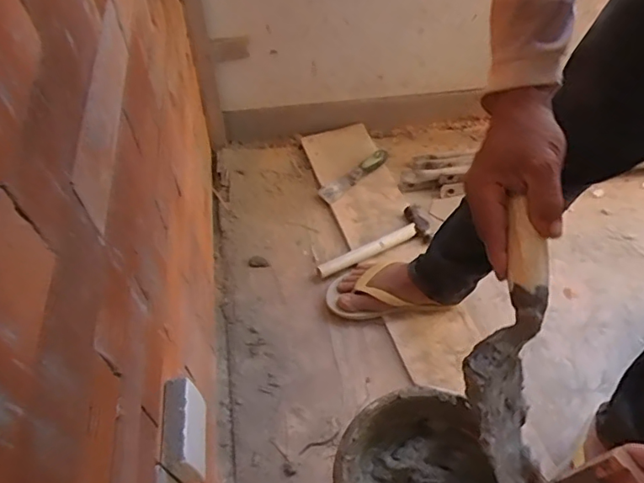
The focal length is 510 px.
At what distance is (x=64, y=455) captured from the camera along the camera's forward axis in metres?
0.27

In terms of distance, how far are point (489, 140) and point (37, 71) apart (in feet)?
1.14

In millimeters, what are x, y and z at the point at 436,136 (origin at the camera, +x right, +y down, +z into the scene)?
(258, -237, 1179)

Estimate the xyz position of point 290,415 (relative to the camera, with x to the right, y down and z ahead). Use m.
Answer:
(-0.053, 0.285, 0.843)

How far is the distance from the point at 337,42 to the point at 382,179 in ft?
1.00

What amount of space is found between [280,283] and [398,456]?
1.330 feet

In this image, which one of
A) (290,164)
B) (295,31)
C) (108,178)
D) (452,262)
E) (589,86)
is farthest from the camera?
(290,164)

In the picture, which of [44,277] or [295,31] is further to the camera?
[295,31]

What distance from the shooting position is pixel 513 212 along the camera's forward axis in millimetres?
438

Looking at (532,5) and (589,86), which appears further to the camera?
(589,86)

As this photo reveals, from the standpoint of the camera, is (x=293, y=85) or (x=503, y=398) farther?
(x=293, y=85)

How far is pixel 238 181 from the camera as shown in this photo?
112.8 cm

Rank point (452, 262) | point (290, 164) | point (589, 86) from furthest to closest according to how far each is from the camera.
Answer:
1. point (290, 164)
2. point (452, 262)
3. point (589, 86)

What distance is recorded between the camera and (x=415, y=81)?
1164 millimetres

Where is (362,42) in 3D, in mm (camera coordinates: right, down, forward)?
(84, -419, 1089)

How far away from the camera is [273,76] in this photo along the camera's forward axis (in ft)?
3.63

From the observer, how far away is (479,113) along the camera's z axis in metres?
1.23

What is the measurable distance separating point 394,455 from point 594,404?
0.39 m

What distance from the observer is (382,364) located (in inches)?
34.91

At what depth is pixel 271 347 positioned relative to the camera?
3.037 ft

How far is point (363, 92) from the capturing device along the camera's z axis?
3.885 feet

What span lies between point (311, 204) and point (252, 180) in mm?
145

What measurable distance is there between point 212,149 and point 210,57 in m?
0.20
